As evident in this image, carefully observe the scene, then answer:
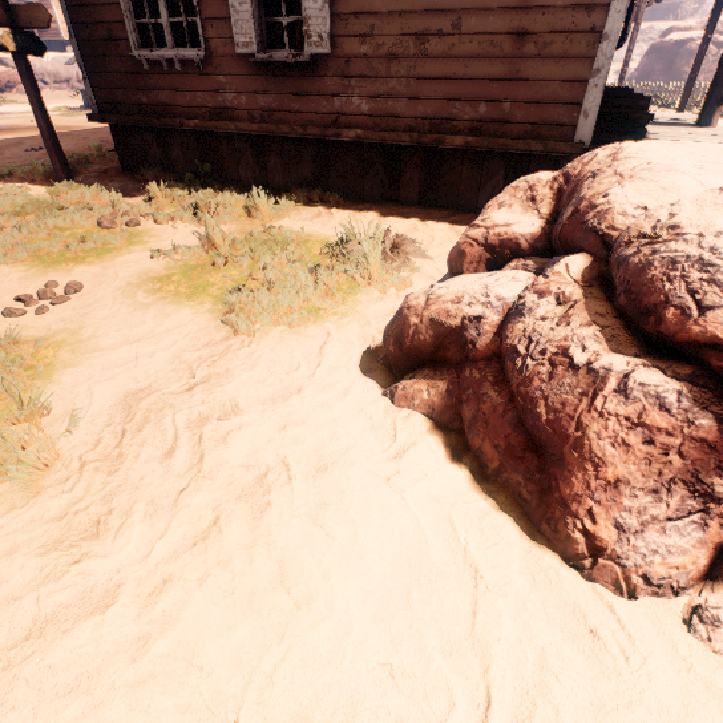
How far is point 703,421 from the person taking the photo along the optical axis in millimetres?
1480

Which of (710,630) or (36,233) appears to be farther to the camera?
(36,233)

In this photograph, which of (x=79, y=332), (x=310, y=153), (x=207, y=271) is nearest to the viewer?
(x=79, y=332)

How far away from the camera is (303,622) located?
1563 mm

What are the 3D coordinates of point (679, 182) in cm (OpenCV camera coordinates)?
(158, -89, 210)

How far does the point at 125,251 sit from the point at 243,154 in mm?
3223

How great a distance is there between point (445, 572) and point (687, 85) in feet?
37.5

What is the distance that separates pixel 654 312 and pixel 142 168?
8.58 metres

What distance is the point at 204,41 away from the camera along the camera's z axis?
6.12 m

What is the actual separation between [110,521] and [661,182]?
309cm

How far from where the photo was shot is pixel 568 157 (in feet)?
16.6

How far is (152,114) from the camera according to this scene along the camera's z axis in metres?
7.15

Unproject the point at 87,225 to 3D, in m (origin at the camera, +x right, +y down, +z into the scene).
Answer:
(-3.42, -1.70, 5.35)

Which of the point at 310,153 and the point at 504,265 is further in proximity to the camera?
the point at 310,153

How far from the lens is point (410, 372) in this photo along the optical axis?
2654mm

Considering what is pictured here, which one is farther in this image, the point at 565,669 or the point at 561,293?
the point at 561,293

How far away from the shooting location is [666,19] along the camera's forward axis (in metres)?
54.1

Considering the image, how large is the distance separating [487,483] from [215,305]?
264 cm

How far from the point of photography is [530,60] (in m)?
4.75

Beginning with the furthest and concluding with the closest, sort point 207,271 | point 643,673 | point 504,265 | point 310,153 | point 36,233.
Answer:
1. point 310,153
2. point 36,233
3. point 207,271
4. point 504,265
5. point 643,673

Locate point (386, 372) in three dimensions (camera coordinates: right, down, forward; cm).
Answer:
(17, 7, 284)

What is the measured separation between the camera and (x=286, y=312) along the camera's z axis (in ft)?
11.6

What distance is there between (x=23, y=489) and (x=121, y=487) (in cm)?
41
